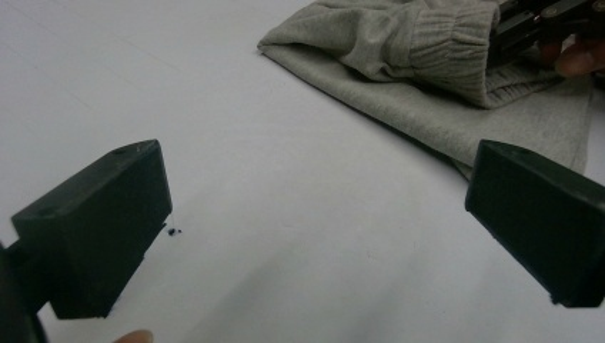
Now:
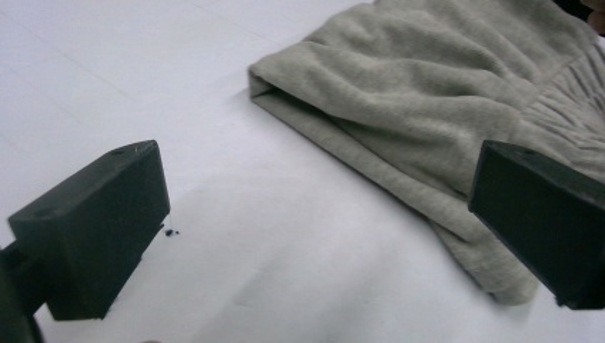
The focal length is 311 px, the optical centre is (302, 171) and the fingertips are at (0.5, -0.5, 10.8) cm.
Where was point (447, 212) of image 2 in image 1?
[471, 151]
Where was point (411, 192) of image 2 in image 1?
[437, 136]
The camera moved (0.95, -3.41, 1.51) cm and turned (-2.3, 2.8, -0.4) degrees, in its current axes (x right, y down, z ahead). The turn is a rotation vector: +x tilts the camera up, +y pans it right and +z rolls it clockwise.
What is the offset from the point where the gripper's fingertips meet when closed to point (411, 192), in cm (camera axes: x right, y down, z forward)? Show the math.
Same point in image 1: (437, 136)
Lens distortion: small
Corrected for the turn = (437, 136) rotated by (2.3, -2.8, 0.4) degrees = (420, 125)
Disparity in y = 125 - 192 = -67 px
Pixels from centre = 125 - 171 = -46 px
Depth = (focal length × move down - pixels from centre × move ahead) / disparity = (311 × (-3.41) - (-46) × 1.51) / (-67) = (-1060.51 - (-69.46)) / (-67) = -991.05 / (-67) = 14.8 cm
Right of the camera = (x - centre x) × depth / focal length = (411 - 302) × 14.8 / 311 = 5.2 cm
Down from the camera = (y - centre y) × depth / focal length = (192 - 171) × 14.8 / 311 = 1.0 cm
From the fingertips = (right, down, depth) - fingertips = (5.2, 1.0, 14.8) - (0.5, -0.5, 10.8) = (4.7, 1.5, 4.0) cm
Between the fingers? no
